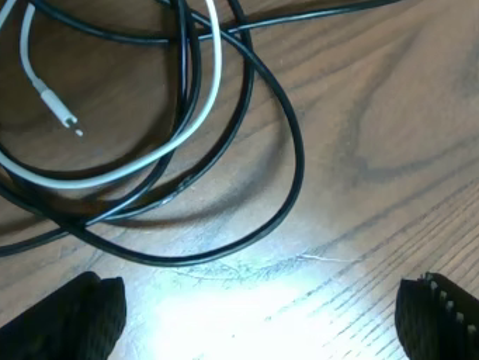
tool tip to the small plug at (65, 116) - 0.151 m
